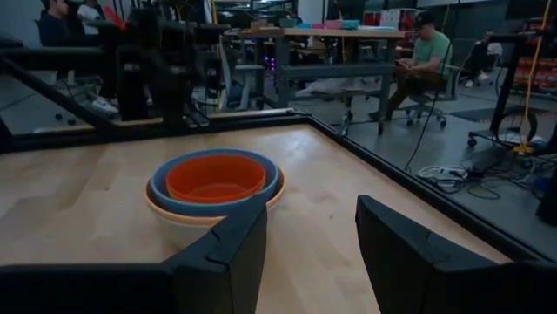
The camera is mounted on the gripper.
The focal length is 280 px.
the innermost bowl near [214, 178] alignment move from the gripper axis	left by 104 mm, down by 109 mm
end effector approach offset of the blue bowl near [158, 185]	196 mm
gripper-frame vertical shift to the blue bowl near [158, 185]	down by 87 mm
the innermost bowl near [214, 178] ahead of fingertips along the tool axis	264 mm
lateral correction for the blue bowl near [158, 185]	left by 151 mm
